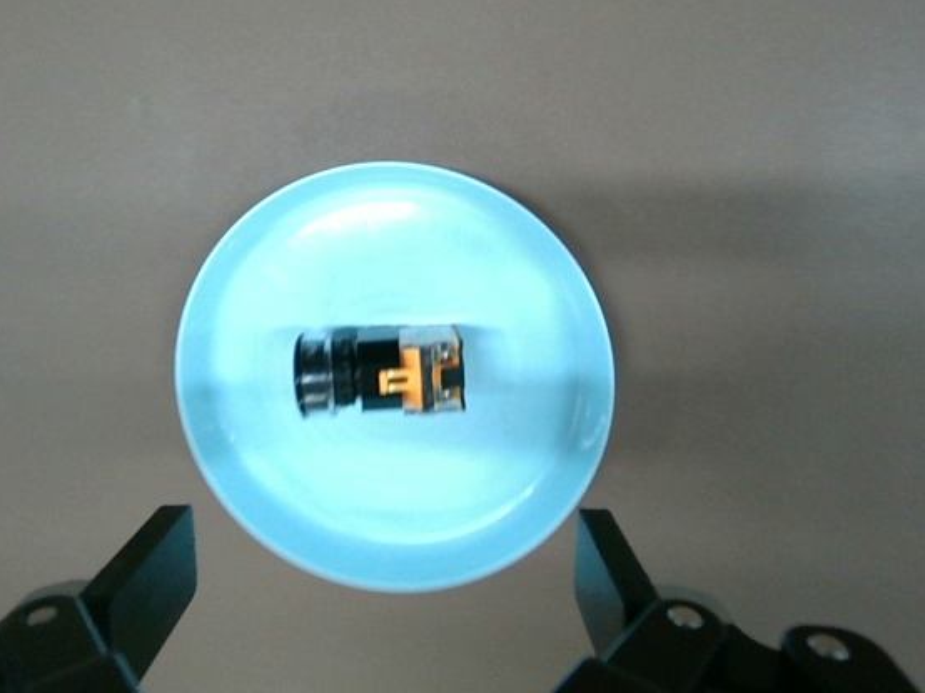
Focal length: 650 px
Operator: distance gripper fingertips→the blue plate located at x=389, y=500?
(1) 43 millimetres (2) 24 millimetres (3) 133 millimetres (4) 75 millimetres
Robot: 3
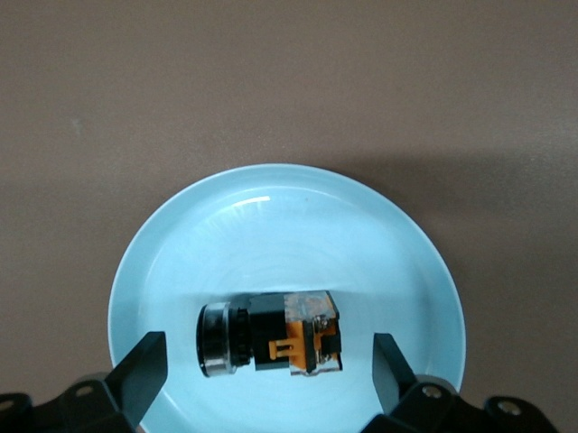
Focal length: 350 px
Operator: distance gripper fingertips→the blue plate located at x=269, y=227?
(1) 62 millimetres (2) 29 millimetres (3) 130 millimetres (4) 274 millimetres
Robot: 1
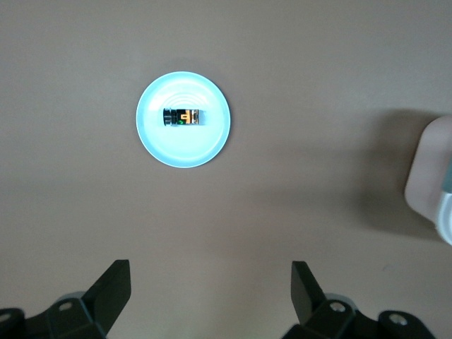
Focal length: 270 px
Operator: distance gripper fingertips→the blue plate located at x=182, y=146?
(1) 418 millimetres (2) 273 millimetres (3) 639 millimetres (4) 978 millimetres
Robot: 1
